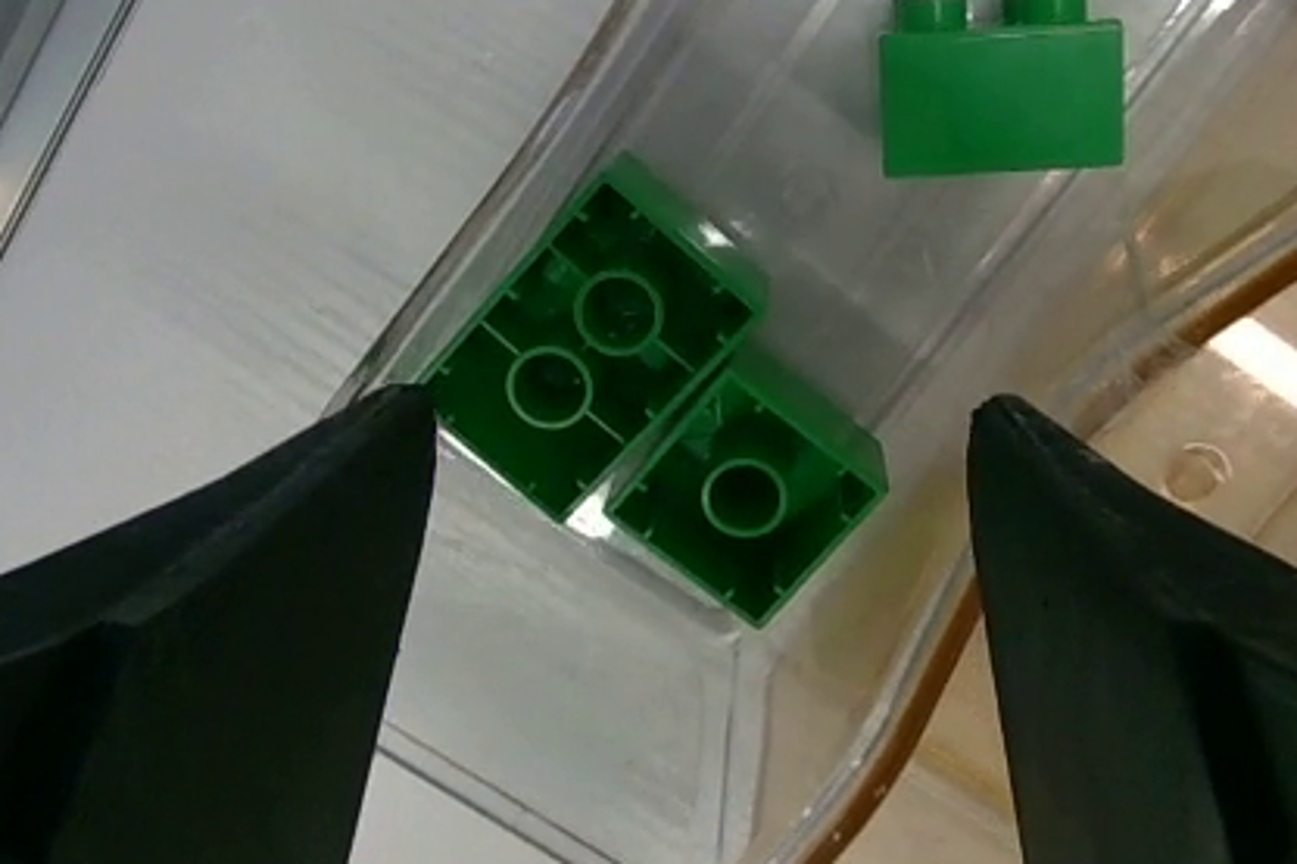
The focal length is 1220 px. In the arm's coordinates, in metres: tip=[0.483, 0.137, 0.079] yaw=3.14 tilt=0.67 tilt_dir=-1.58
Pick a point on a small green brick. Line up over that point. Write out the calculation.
Small green brick: pixel (765, 475)
Spot straight below the gripper: (697, 348)
Error right in the image: about 0.011 m
Error up in the image: about -0.021 m
Image right, in the arm's axes = (cos(yaw), sin(yaw)) = (cos(3.14), sin(3.14)) = (-1.000, 0.002)
Image up, in the arm's axes = (-sin(yaw), cos(yaw)) = (-0.002, -1.000)
Move = error right * image right + error up * image up = 0.011 * (-1.000, 0.002) + (-0.021) * (-0.002, -1.000) = (-0.011, 0.021) m
Goal = tip + move = (0.483, 0.137) + (-0.011, 0.021) = (0.472, 0.158) m
Distance to move = sqrt((-0.011)^2 + 0.021^2) = 0.024 m
Lined up already (within 0.02 m)? 0.024 >= 0.02, so no
